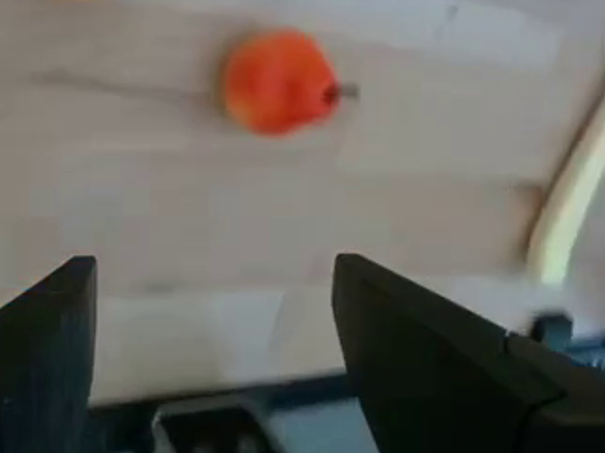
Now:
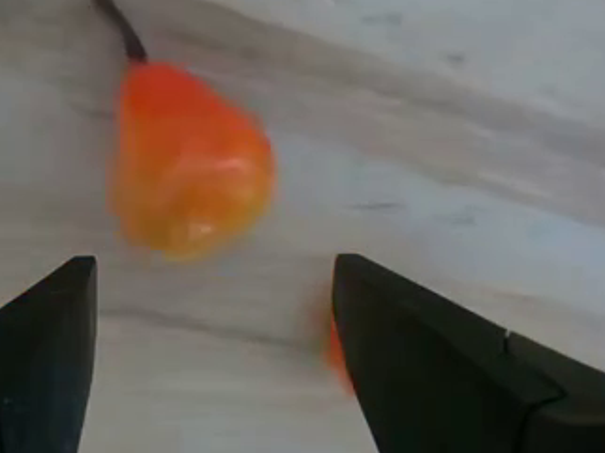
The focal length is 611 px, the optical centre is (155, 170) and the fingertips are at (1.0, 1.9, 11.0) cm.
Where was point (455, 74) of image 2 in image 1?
out of view
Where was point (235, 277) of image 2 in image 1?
[136, 35]
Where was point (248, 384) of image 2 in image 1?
[166, 140]
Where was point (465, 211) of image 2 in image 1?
out of view
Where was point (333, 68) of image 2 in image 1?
out of view
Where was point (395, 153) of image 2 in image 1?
out of view
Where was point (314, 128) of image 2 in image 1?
out of view
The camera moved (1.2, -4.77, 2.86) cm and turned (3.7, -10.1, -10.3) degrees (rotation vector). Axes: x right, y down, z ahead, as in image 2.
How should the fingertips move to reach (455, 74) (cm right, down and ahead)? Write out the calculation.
Same point in image 1: out of view, so can't triangulate
Estimated depth ≈ 13.0 cm
Right of the camera = (x - centre x) * depth / focal length = (455 - 155) * 13.0 / 611 = 6.4 cm
Down from the camera = (y - centre y) * depth / focal length = (74 - 170) * 13.0 / 611 = -2.0 cm
Offset = (right, down, depth) - fingertips = (6.4, -2.0, 13.0) - (1.0, 1.9, 11.0) = (5.4, -3.9, 2.0) cm
Between the fingers? no
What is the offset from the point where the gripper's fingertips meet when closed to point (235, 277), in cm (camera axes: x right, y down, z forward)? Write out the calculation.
Same point in image 1: (136, 35)
Lens distortion: small
Without the rotation = (136, 35) rotated by (-3.7, 10.1, 10.3) degrees = (264, 83)
Parallax in y = 83 - 277 = -194 px
Pixels from centre = 83 - 170 = -87 px
Depth = (focal length * move down - pixels from centre * move ahead) / parallax = (611 * (-4.77) - (-87) * 2.86) / (-194) = (-2914.47 - (-248.82)) / (-194) = -2665.65 / (-194) = 13.7 cm
Right of the camera = (x - centre x) * depth / focal length = (235 - 155) * 13.7 / 611 = 1.8 cm
Down from the camera = (y - centre y) * depth / focal length = (277 - 170) * 13.7 / 611 = 2.4 cm
Offset = (right, down, depth) - fingertips = (1.8, 2.4, 13.7) - (1.0, 1.9, 11.0) = (0.8, 0.5, 2.7) cm
Between the fingers? no
